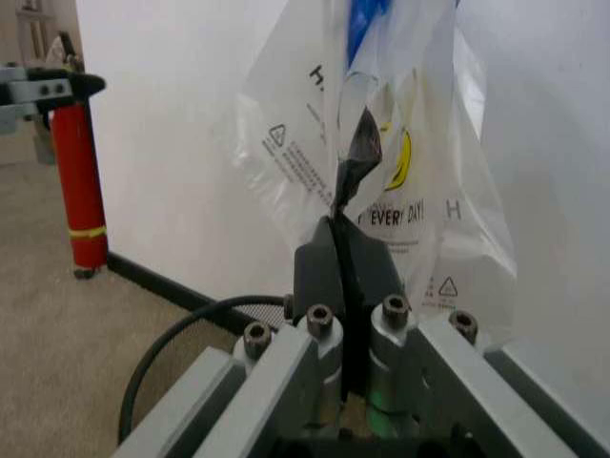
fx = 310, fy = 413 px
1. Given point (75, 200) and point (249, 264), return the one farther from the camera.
Point (75, 200).
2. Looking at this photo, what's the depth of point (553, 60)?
Approx. 39.3 cm.
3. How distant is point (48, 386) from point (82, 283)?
Approx. 33.2 cm.
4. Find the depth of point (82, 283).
Approx. 88.4 cm.
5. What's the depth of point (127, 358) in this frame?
Approx. 67.4 cm.
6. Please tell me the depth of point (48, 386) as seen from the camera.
Approx. 60.3 cm.
